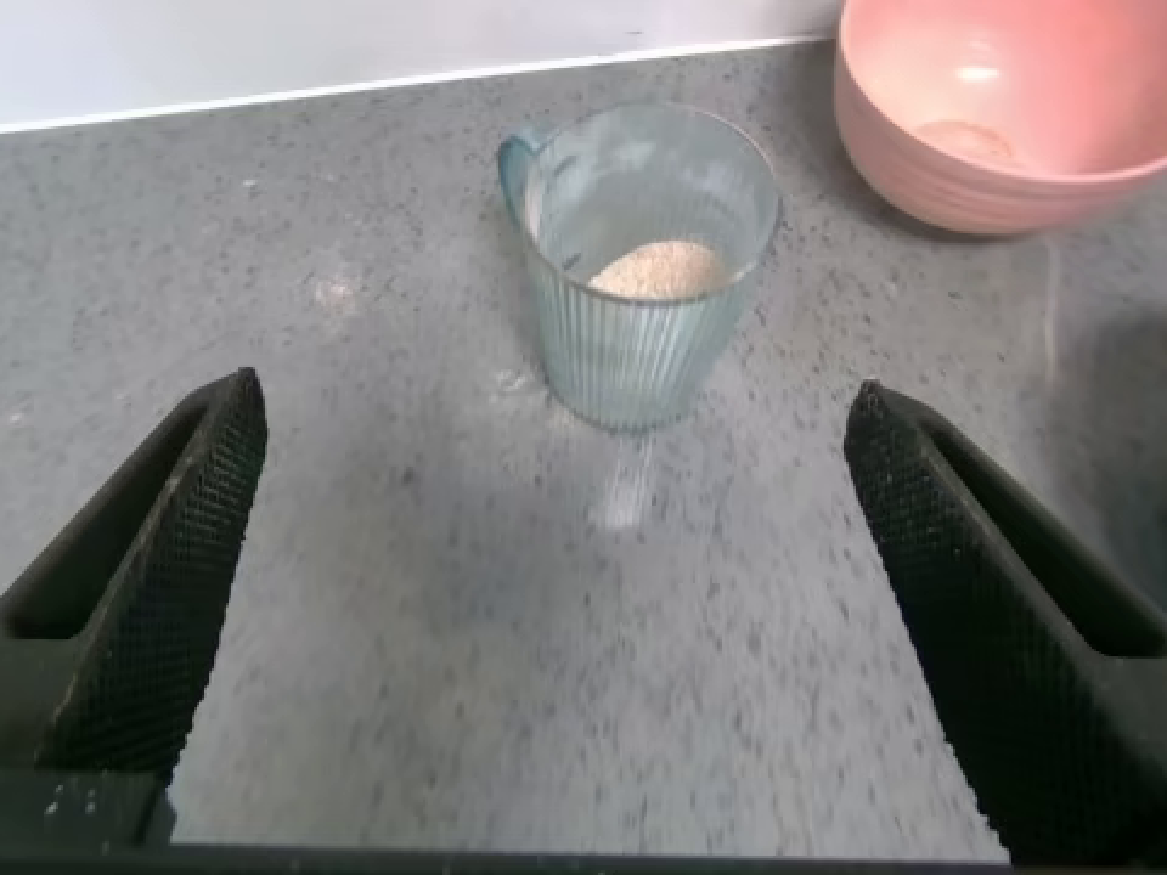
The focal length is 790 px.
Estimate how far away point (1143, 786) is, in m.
0.064
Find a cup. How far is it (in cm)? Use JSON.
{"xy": [650, 173], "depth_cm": 28.7}
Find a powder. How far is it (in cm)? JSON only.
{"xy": [672, 268], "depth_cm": 30.5}
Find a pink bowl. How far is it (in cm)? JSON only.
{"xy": [1022, 105], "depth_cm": 35.6}
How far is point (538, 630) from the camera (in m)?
0.304
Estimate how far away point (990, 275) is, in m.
0.354
